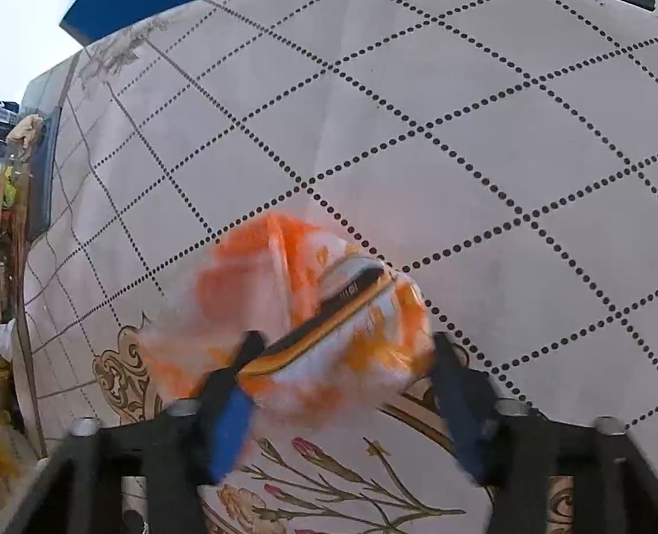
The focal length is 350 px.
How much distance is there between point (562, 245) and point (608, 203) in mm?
30

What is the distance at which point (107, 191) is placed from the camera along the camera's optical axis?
0.233 metres

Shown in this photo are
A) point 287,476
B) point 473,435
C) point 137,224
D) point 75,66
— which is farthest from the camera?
point 75,66

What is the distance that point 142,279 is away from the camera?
0.211m

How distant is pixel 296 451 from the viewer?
16.5 centimetres

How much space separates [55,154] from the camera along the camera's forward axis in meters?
0.288

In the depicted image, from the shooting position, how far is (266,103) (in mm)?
176

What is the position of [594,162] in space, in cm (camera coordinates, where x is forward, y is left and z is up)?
(11.4, -11.3, 4.4)

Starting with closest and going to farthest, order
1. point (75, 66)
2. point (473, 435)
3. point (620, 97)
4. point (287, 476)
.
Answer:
point (473, 435) < point (620, 97) < point (287, 476) < point (75, 66)

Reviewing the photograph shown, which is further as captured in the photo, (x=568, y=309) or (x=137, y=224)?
(x=137, y=224)

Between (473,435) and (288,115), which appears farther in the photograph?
(288,115)

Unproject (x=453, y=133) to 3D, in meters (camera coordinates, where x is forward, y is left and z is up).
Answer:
(0.139, -0.054, 0.058)

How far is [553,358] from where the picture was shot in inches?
4.78

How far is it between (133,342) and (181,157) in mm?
131

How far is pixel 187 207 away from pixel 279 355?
0.136 metres

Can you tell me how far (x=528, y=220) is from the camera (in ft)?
0.419

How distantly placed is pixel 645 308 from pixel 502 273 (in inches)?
2.81

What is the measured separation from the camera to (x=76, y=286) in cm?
25.2

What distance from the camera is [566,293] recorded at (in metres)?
0.120

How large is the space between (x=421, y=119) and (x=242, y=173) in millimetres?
96

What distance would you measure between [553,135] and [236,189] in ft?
0.520

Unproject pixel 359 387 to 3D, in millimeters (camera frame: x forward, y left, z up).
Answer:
(97, -9, -35)

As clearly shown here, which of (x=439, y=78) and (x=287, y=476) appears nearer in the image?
(x=439, y=78)
